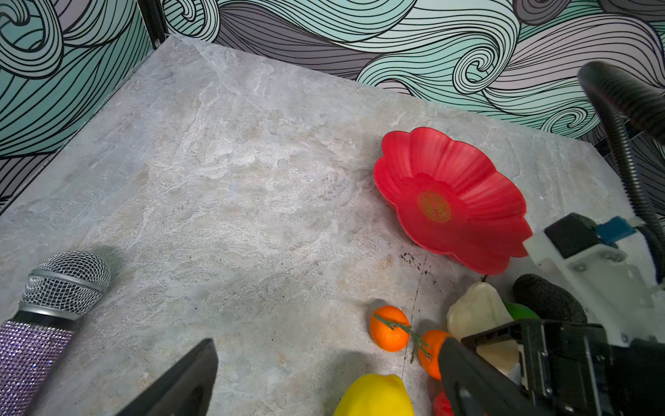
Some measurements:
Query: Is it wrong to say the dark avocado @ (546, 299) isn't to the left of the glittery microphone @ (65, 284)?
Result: No
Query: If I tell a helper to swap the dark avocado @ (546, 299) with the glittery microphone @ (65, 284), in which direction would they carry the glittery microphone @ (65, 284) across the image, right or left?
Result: Right
